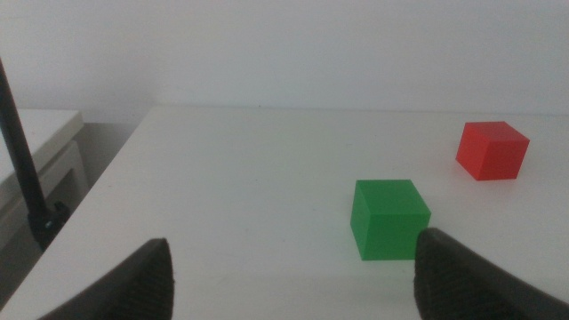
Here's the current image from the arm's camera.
(1) the depth at the green cube @ (389, 218)? (Unit: cm) Return JSON.
Solution: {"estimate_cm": 33.4}
(2) From the camera, how far is the dark pole @ (21, 160)? (Unit: cm) Return JSON.
Solution: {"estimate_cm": 41.7}
(3) Estimate how far from the lens the surface at (412, 209) is. (Unit: cm) Return JSON.
Solution: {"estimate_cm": 33.9}
(4) Need depth of the red cube @ (492, 148) from the camera. (Unit: cm) Return JSON.
Solution: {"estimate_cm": 46.0}
(5) Find the depth of the surface at (374, 269). (Unit: cm) Return JSON.
Solution: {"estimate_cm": 35.2}
(6) Looking at this photo, what's the depth of the surface at (461, 180)? (Unit: cm) Return JSON.
Solution: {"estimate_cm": 48.1}
